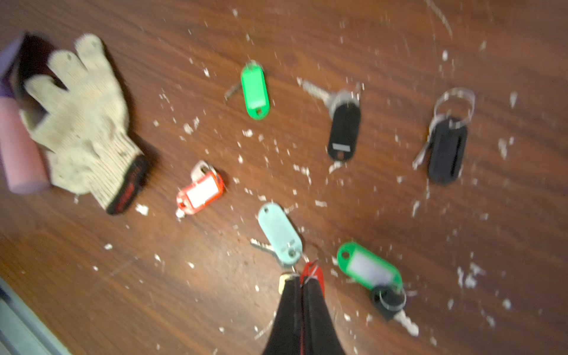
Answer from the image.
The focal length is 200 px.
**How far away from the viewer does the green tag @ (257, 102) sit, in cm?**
19.1

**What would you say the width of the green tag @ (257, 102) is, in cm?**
2.3

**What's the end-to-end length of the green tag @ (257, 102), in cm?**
5.5

